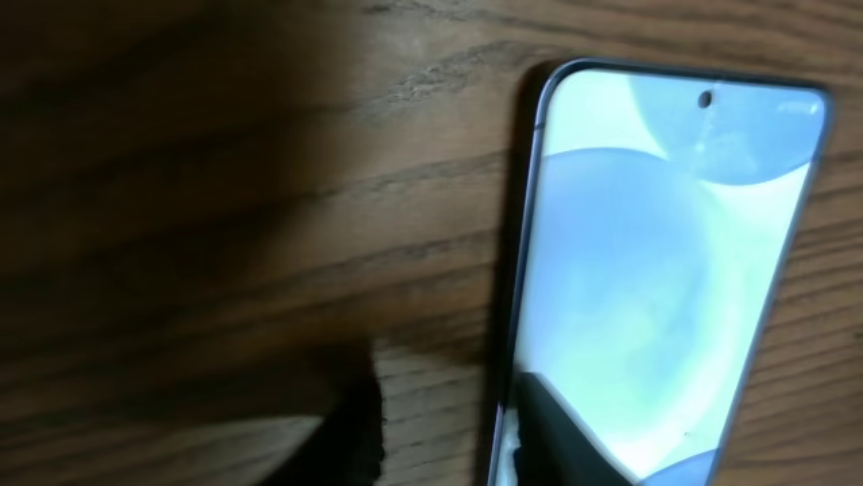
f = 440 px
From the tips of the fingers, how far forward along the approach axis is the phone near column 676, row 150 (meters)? Along the tool axis, the phone sits beyond the tool tip by 0.020 m.
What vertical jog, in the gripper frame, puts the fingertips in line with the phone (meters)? In the wrist camera image, the vertical offset of the phone from the gripper's pointing line is 0.049 m up.
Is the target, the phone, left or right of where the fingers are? To reach the phone, the hand has to go right.
